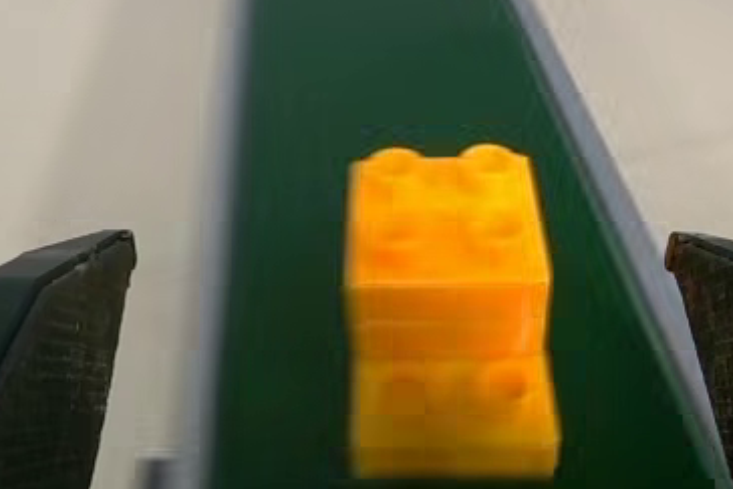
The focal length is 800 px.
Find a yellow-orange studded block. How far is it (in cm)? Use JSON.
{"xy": [452, 256], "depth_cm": 10.6}
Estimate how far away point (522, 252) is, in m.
0.104
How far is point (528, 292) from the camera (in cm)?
10.3
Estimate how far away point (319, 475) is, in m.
0.120
